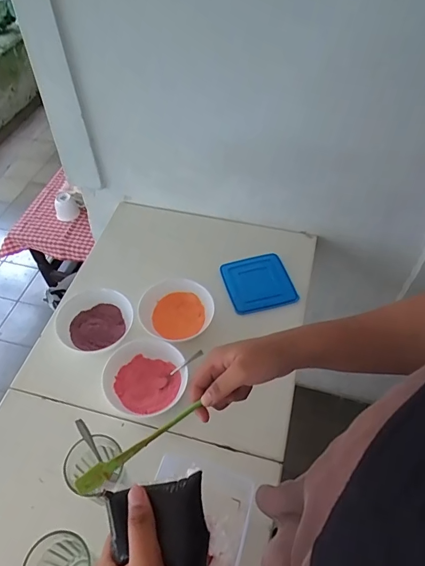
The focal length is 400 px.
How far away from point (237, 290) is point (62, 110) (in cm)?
54.3

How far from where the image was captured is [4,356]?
1.640 meters

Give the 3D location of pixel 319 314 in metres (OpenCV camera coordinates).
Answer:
(0.302, 0.089, 1.160)

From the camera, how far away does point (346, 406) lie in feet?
2.508

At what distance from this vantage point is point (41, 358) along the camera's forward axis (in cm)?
72.8

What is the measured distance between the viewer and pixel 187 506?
0.340 metres

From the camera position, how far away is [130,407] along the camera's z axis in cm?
68.0

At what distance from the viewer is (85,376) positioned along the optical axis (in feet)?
2.391

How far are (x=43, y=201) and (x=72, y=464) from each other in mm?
1267

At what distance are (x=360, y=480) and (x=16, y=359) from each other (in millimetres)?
1669

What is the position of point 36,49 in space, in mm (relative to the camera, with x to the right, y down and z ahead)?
(-341, -451, 792)

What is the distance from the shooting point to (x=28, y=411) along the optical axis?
0.696 metres

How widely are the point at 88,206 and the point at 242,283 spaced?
0.514 meters

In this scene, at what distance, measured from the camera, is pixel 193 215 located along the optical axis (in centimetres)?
103.4

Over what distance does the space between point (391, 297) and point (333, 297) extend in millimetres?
152

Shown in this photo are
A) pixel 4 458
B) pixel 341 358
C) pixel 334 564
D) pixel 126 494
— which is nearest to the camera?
pixel 334 564

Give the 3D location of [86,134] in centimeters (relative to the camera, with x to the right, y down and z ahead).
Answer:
(-28.6, -33.4, 91.9)

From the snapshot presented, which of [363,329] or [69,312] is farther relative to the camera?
[69,312]

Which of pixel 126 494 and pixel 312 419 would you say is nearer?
pixel 126 494

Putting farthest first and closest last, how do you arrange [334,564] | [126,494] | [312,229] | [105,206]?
[105,206] > [312,229] > [126,494] > [334,564]

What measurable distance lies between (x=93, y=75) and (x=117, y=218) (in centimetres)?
33.7

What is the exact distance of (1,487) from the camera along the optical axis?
2.013ft
